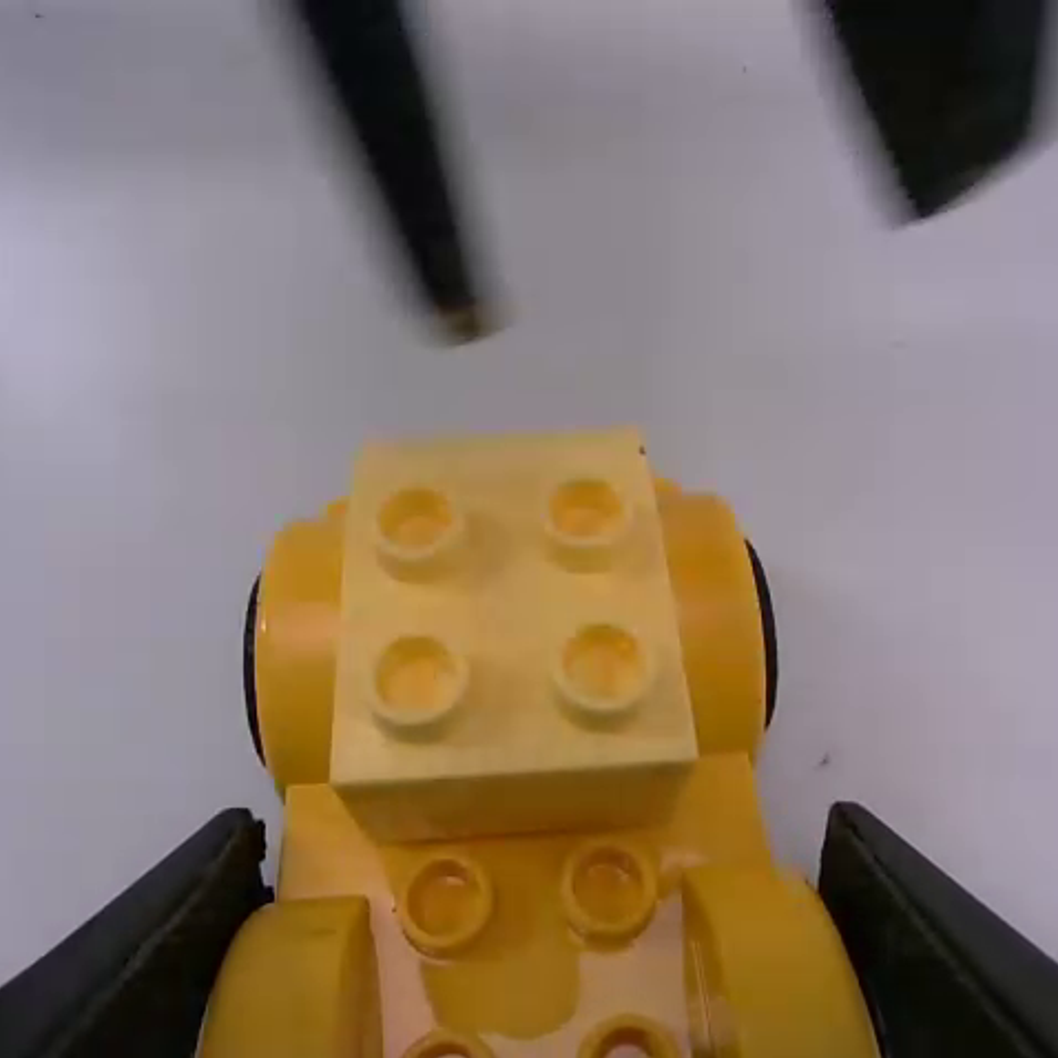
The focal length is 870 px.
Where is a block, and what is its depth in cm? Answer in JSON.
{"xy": [512, 687], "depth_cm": 7.5}
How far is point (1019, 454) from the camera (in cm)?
14.6
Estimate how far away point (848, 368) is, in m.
0.159
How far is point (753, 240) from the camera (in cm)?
18.3
